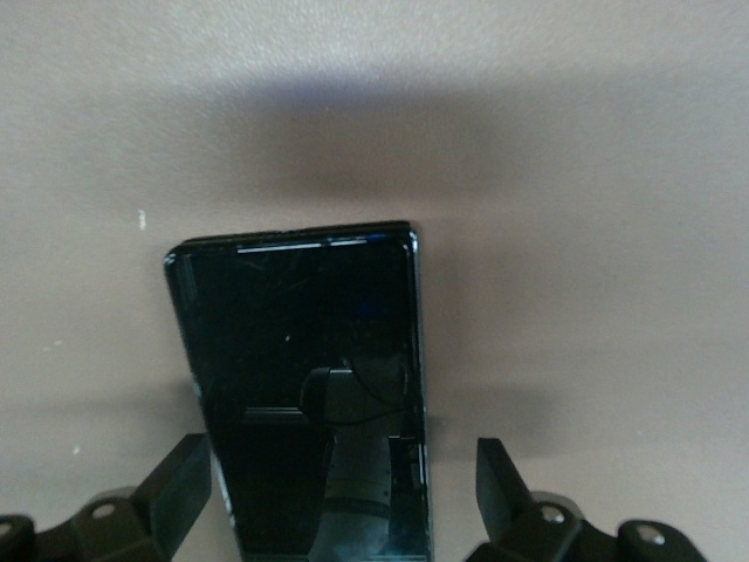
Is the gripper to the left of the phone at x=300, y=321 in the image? nope
